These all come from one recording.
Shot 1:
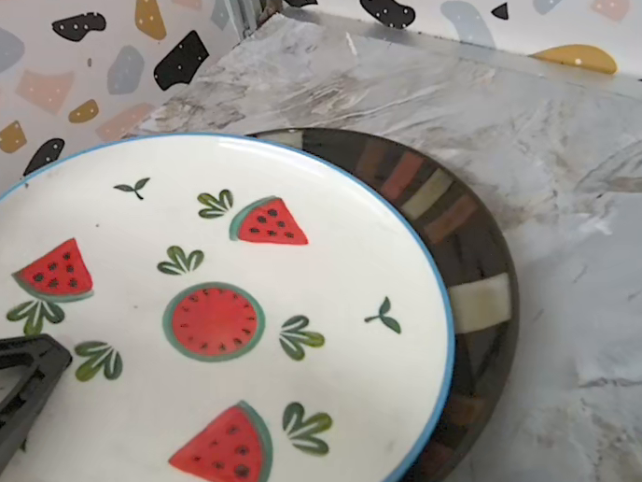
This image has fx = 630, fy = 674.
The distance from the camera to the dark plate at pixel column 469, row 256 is 11.0 inches.
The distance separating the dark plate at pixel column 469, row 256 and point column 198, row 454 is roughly 5.4 inches.
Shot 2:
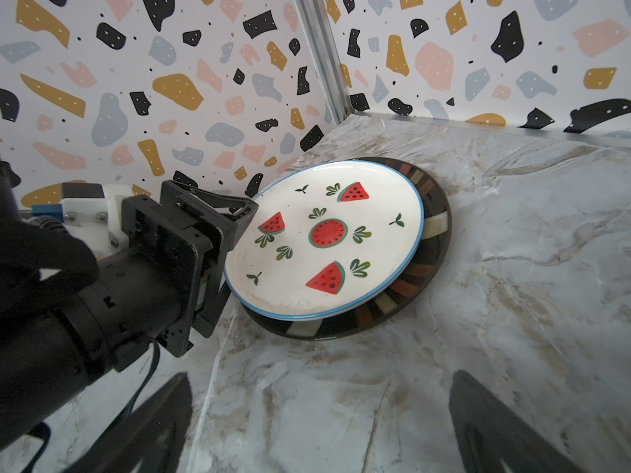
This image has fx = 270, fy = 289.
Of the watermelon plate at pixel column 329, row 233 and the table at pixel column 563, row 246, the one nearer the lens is the table.
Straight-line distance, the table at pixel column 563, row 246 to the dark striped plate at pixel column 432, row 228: 3.8 inches.
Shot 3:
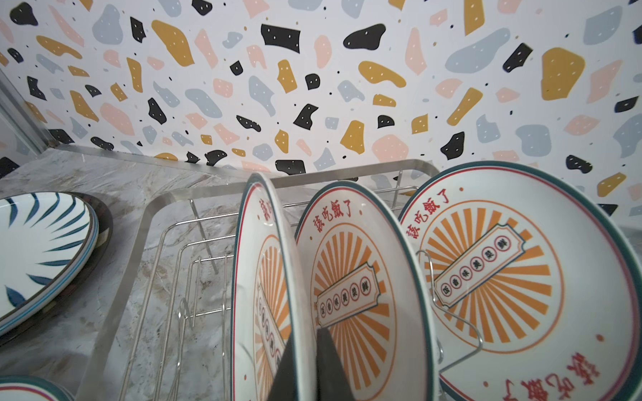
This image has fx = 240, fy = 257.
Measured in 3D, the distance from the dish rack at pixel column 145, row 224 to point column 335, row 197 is 6.9 inches.
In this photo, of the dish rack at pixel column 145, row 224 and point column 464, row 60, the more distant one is point column 464, row 60.
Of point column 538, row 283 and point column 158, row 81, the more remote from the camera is point column 158, row 81.
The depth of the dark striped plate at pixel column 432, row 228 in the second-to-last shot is 9.0 inches.
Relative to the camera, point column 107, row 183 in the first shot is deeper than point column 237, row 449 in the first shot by 2.9 inches.
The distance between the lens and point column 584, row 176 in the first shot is 13.0 inches.
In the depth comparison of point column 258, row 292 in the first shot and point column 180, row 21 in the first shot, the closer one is point column 258, row 292 in the first shot.
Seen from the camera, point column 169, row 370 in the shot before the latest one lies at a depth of 10.6 inches.
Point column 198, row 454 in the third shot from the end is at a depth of 8.6 inches.
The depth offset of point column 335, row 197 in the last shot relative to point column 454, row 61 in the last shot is -5.0 inches.
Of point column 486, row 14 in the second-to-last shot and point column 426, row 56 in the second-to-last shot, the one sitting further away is point column 426, row 56 in the second-to-last shot.
